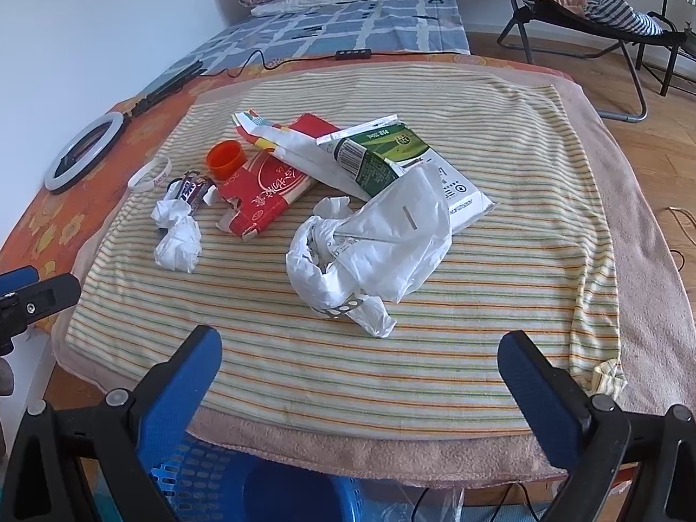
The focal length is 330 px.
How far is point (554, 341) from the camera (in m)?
0.20
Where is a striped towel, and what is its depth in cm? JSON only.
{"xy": [533, 266], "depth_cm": 23.9}
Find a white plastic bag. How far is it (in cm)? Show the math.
Pixel: (347, 262)
Opposite edges: (322, 312), (426, 163)
Span in the image = √((426 − 322)² + (312 − 163)²) = 182 px
Physical span ≈ 12.5 cm
Depth = focal length × physical span / span in the image = 330 × 12.5 / 182 = 22.7 cm
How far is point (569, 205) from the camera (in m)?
0.28
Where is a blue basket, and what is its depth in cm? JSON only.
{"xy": [244, 506], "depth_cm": 36.8}
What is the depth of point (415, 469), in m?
0.17
